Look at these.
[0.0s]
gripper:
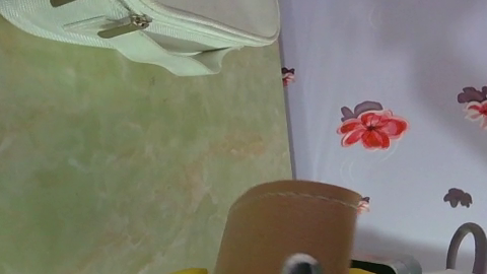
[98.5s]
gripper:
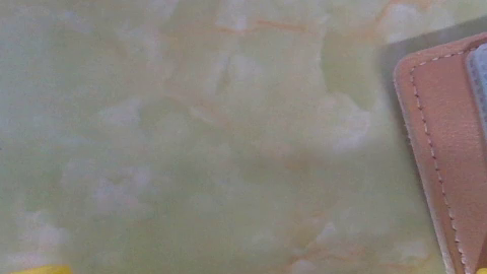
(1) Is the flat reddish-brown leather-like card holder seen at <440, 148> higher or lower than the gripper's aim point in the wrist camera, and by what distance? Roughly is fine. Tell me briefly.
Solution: Estimate: 25 mm up.
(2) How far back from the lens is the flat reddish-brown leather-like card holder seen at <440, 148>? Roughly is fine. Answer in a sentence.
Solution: It's 92 mm away.
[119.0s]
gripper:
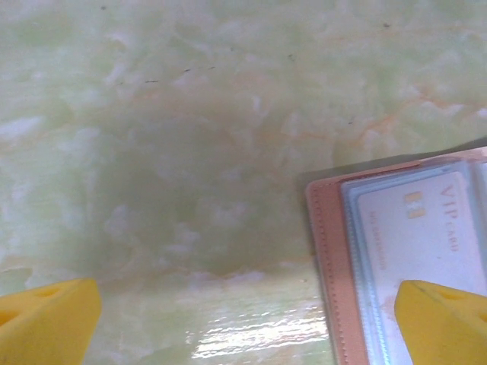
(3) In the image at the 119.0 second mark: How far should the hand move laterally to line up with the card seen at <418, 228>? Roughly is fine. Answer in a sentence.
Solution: I'd say 82 mm to the right.
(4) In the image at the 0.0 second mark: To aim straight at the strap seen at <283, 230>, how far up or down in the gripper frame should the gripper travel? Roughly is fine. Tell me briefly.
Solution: Should be 21 mm up.
